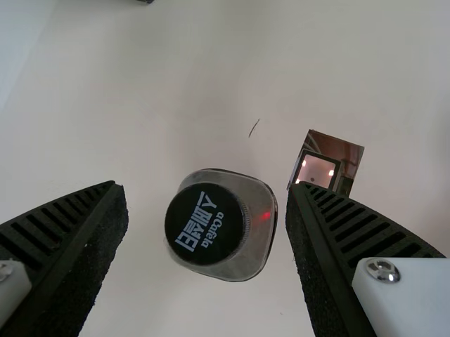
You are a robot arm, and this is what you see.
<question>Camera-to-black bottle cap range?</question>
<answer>~12.6 centimetres</answer>
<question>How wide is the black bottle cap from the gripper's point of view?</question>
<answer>~3.8 centimetres</answer>
